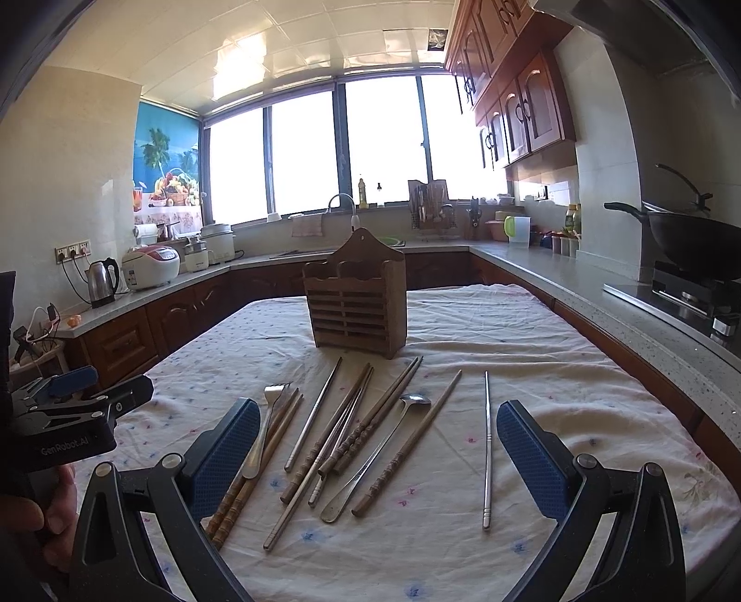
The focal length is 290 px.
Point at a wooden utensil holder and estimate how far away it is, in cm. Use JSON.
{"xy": [356, 291], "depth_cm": 39.5}
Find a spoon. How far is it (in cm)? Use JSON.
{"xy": [330, 513], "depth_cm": 16.9}
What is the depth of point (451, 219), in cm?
169.3
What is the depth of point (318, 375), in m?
0.370
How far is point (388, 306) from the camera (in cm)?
38.3
